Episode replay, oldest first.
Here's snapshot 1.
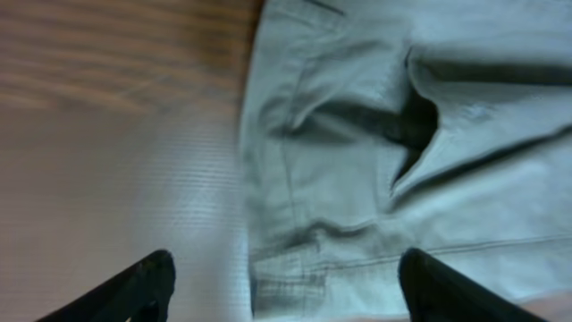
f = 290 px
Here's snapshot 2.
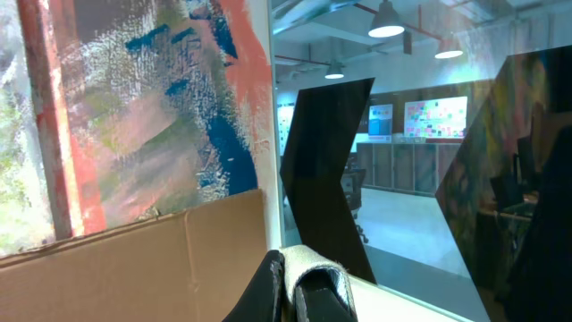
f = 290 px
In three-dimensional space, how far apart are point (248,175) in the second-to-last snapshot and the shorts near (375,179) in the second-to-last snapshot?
3.4 inches
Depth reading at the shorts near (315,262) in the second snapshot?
3.1 inches
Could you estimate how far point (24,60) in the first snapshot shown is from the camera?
6.9 inches
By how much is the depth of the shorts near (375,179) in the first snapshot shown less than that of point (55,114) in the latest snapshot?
11.7 inches
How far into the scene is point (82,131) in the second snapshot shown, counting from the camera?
20.1 inches
